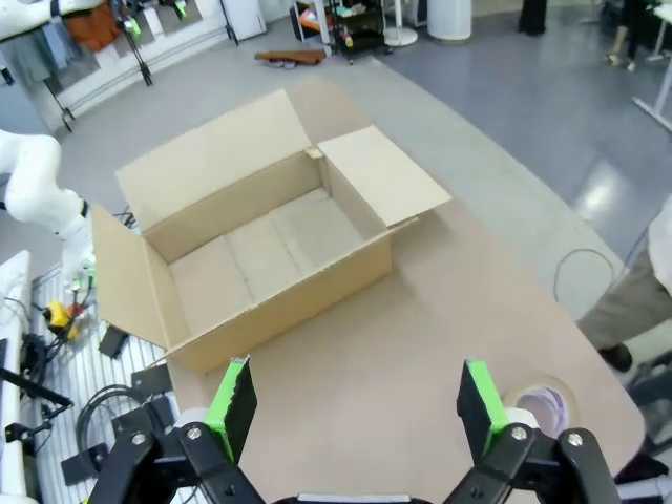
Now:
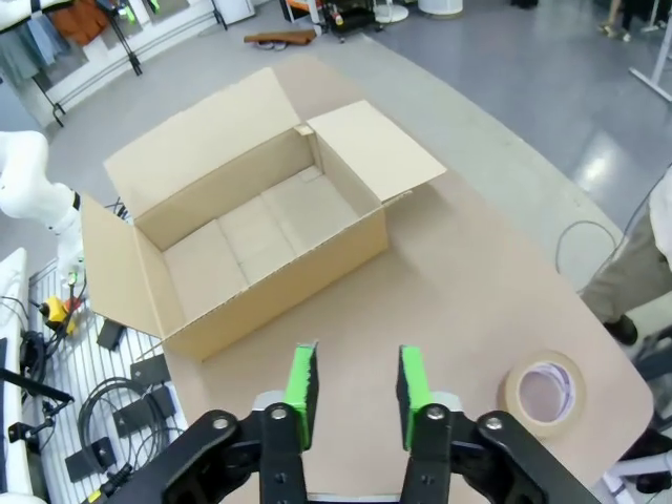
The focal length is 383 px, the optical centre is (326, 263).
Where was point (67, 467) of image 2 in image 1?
[63, 471]
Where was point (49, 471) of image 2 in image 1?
[44, 474]
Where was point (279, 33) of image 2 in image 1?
[290, 51]
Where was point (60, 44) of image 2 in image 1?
[73, 49]
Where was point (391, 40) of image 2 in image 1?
[399, 63]
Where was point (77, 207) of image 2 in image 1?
[84, 214]
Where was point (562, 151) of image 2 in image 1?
[564, 180]
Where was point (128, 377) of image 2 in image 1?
[129, 385]
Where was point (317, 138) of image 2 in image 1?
[327, 161]
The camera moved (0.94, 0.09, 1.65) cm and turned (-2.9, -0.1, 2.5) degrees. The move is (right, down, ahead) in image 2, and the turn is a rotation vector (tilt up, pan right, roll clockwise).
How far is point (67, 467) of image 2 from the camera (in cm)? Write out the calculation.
Match in image 1: (63, 471)
Lens distortion: too large to triangulate
Depth: about 57.4 cm
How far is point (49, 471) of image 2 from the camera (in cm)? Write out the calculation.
Match in image 1: (44, 474)
Lens distortion: too large to triangulate
Depth: about 57.7 cm
